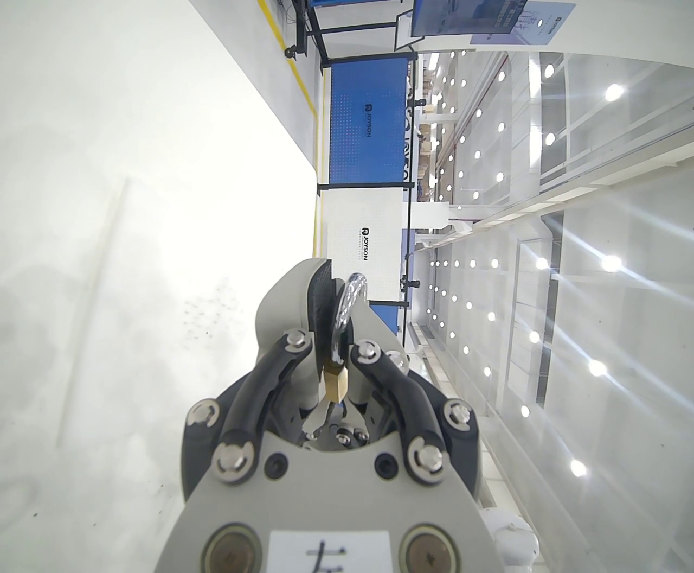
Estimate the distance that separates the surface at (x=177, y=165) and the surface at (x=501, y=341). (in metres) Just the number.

6.93

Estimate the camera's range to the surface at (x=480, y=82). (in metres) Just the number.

5.59

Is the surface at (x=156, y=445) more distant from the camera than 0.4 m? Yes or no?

No

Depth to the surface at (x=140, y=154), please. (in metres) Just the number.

0.20

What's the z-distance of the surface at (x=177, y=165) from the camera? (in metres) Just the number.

0.24

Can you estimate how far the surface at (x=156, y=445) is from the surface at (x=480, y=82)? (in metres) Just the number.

7.94

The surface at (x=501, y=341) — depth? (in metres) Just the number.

5.80

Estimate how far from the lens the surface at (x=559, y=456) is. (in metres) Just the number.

4.24

